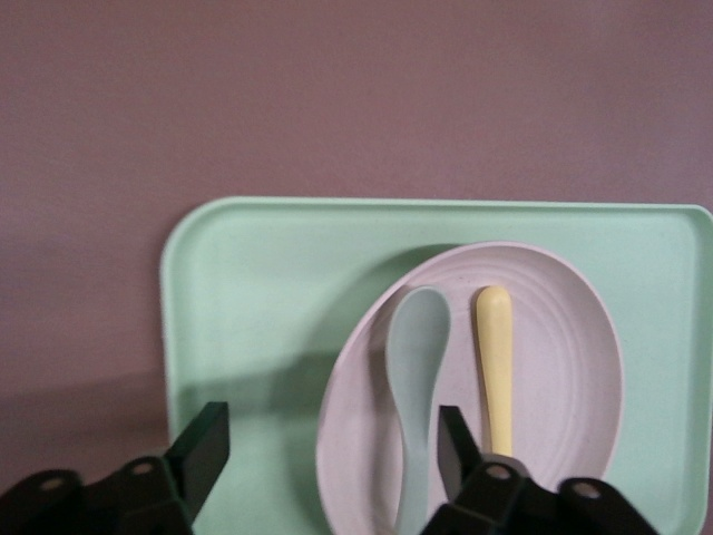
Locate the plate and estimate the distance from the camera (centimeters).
(557, 358), 26.5 cm

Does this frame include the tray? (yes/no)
yes

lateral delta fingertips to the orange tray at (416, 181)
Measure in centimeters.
not visible

